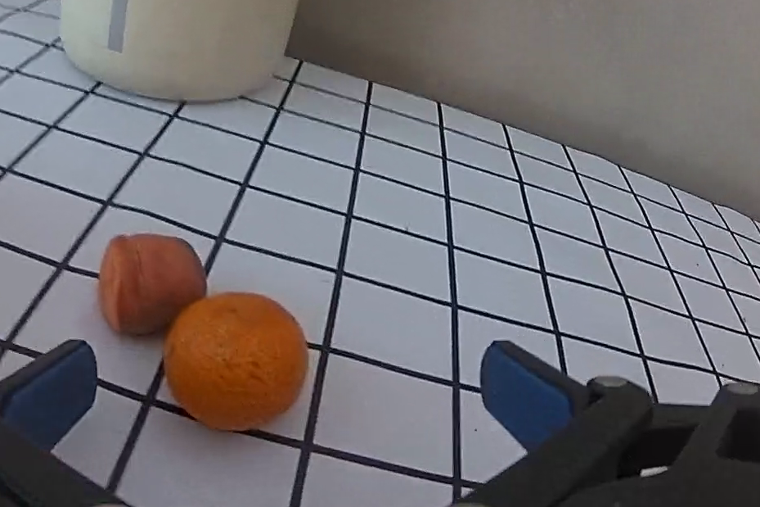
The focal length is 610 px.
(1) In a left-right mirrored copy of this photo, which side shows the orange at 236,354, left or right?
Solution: right
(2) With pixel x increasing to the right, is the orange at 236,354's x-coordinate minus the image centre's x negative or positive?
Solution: negative
